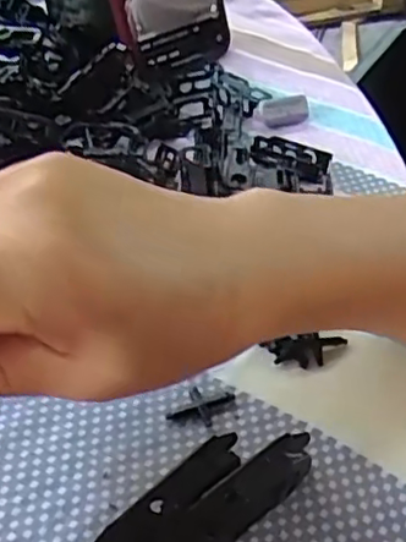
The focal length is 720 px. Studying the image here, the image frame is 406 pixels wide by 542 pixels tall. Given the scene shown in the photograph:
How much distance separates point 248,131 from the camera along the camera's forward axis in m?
0.434

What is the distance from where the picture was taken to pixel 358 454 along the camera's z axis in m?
0.266

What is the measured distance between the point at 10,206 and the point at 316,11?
8.216 feet

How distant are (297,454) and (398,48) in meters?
0.741

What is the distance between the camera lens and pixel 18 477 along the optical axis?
0.867 ft

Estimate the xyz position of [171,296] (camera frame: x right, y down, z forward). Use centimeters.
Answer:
(-0.8, 0.7, 19.4)

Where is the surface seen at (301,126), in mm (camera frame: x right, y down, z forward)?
(59, -84, 434)

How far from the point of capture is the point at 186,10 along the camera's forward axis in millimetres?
480

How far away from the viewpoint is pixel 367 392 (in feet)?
0.947

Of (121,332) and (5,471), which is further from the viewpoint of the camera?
(5,471)

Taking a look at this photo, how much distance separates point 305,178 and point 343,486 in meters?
0.184

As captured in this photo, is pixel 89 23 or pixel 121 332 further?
pixel 89 23

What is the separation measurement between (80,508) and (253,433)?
7.1 cm

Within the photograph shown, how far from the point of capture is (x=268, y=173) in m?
0.386

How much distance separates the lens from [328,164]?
0.394m

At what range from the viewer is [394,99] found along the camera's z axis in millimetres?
918

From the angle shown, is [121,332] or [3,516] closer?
[121,332]

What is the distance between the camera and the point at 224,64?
476 mm

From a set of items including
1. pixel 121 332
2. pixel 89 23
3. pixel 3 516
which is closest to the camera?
pixel 121 332

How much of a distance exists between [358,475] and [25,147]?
0.806 ft

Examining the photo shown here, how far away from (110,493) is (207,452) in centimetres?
4.2

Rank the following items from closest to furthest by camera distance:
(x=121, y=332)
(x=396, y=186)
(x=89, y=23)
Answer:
(x=121, y=332) → (x=396, y=186) → (x=89, y=23)

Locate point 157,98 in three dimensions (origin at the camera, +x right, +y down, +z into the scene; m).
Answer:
(-0.026, -0.100, 0.436)
